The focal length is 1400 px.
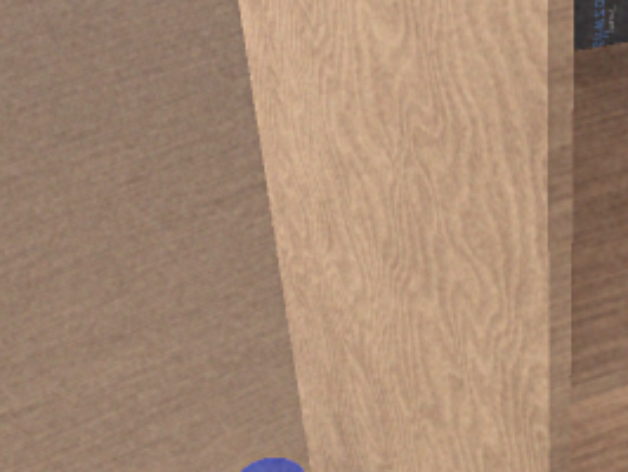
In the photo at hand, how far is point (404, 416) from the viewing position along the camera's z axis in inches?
18.56

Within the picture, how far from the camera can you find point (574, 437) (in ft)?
1.946

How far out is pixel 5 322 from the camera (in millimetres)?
2428

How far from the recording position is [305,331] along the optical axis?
2.038ft

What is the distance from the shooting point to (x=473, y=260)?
34.6 cm
